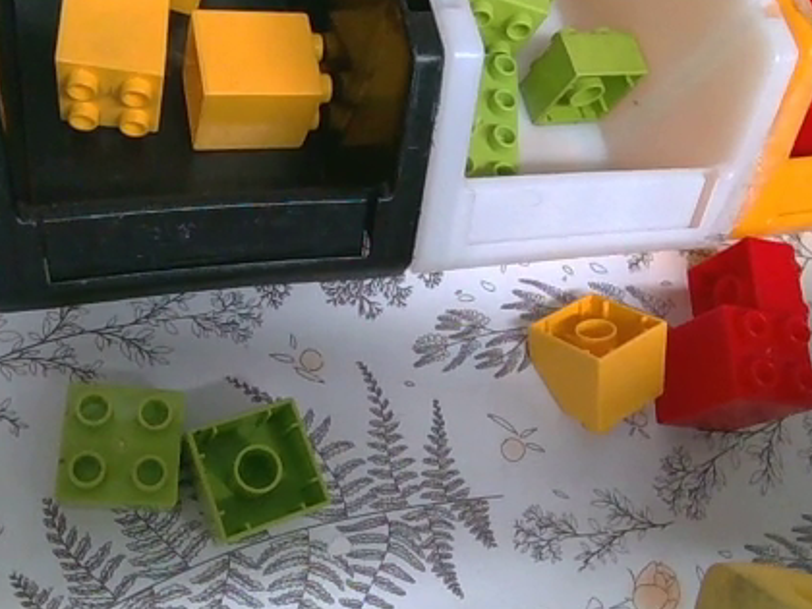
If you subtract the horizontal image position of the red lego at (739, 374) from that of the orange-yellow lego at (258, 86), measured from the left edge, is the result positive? No.
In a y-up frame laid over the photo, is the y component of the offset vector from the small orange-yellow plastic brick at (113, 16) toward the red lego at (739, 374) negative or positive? Negative.
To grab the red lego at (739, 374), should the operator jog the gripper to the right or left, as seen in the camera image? Right.
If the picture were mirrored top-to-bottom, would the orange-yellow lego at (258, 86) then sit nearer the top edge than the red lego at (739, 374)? No.
